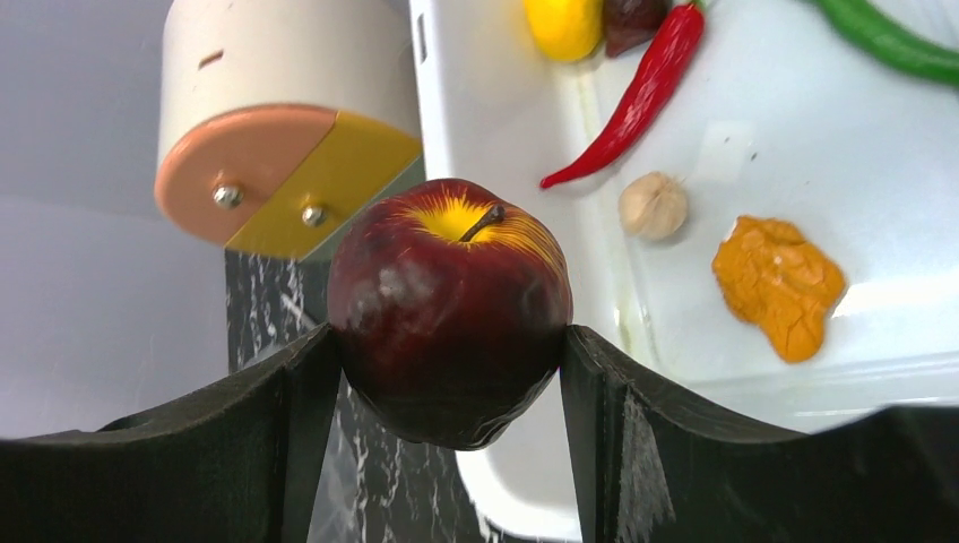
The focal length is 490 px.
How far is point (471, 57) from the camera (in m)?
0.35
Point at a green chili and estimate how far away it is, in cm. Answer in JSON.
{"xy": [907, 51], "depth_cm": 25.6}
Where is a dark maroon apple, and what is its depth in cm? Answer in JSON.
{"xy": [450, 296], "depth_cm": 11.4}
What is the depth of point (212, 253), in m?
0.95
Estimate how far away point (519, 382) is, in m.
0.13
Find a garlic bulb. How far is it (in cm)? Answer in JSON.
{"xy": [654, 206], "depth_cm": 31.8}
